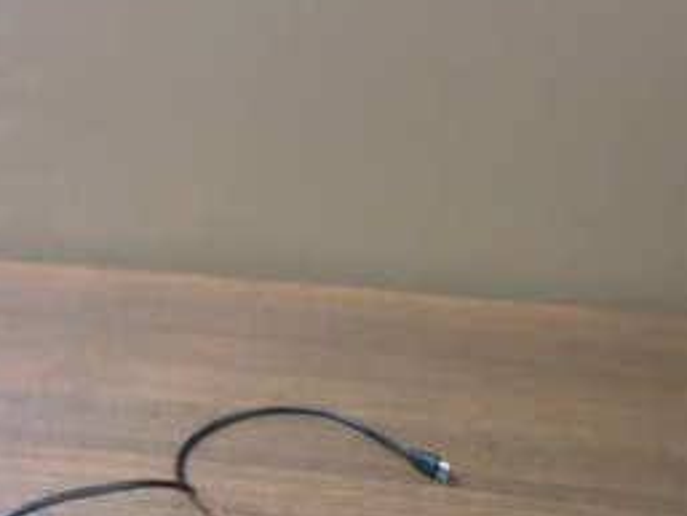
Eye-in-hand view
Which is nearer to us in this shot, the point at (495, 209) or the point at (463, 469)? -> In the comparison between the point at (495, 209) and the point at (463, 469), the closer to the camera is the point at (463, 469).
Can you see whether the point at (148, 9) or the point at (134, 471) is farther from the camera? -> Of the point at (148, 9) and the point at (134, 471), the one farther from the camera is the point at (148, 9).
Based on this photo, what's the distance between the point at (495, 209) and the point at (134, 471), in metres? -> The point at (134, 471) lies at a distance from the point at (495, 209) of about 0.304 m.
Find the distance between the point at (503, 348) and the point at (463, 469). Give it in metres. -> The point at (463, 469) lies at a distance from the point at (503, 348) of about 0.136 m.
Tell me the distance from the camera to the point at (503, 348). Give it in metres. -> From the viewpoint of this photo, the point at (503, 348) is 0.550 m away.
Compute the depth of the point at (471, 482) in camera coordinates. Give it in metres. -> From the viewpoint of this photo, the point at (471, 482) is 0.420 m away.
